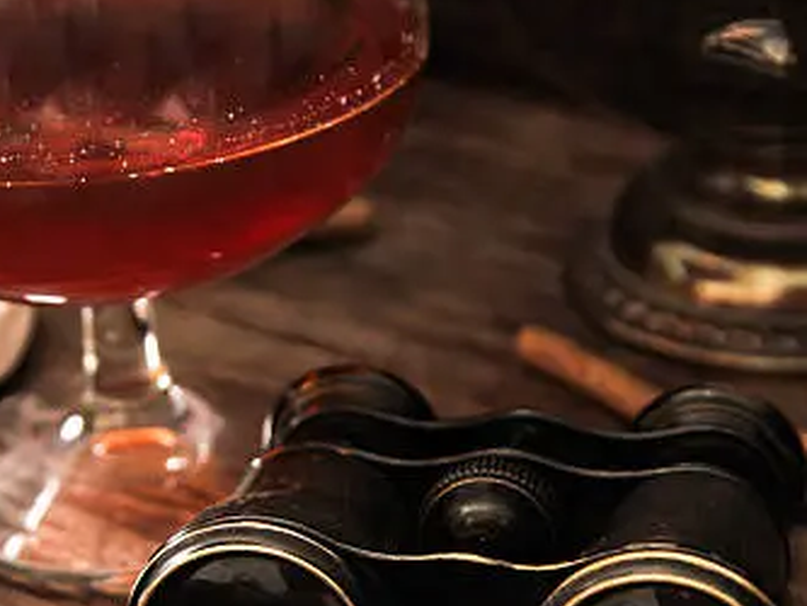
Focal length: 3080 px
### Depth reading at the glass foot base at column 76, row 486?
25.4 in

